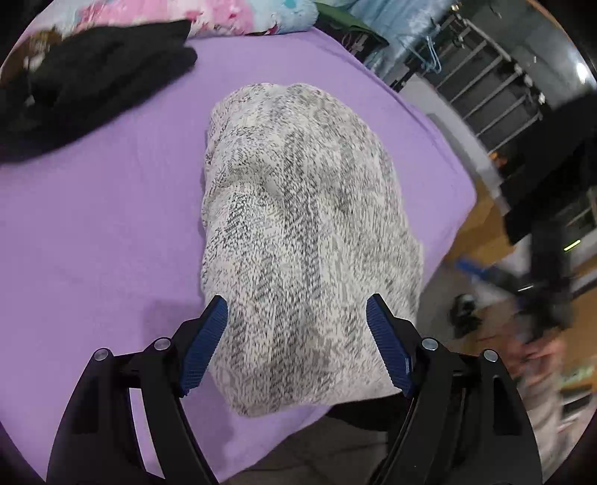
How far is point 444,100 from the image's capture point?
101.0 centimetres

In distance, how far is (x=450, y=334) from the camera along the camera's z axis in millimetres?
1206

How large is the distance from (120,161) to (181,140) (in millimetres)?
120

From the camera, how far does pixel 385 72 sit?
0.987m

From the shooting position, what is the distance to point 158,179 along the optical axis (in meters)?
0.294

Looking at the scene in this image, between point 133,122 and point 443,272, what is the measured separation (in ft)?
5.666

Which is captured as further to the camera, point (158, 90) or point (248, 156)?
point (158, 90)

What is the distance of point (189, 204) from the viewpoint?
0.299 metres

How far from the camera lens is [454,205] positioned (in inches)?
24.04

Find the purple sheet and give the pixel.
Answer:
(93,223)

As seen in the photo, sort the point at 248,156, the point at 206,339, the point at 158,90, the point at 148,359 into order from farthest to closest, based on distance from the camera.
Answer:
the point at 158,90 > the point at 248,156 > the point at 206,339 > the point at 148,359

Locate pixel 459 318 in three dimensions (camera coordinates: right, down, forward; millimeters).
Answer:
(1125, 503, 1228)

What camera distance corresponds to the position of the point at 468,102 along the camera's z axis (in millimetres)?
901

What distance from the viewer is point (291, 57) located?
0.634 metres

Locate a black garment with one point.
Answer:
(86, 86)

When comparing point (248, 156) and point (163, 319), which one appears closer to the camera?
point (248, 156)

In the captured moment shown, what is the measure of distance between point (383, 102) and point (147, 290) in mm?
865

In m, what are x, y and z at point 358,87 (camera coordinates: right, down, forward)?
(0.227, -0.549, 0.656)

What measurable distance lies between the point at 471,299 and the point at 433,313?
0.385 metres
